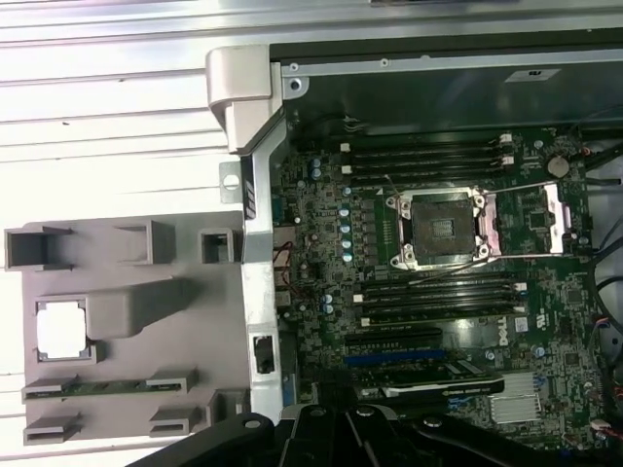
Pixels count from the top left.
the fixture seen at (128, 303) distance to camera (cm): 22.9
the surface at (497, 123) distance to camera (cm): 35.2
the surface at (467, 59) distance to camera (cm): 21.4
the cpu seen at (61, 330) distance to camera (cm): 34.7
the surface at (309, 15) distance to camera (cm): 38.6
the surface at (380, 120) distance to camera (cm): 32.0
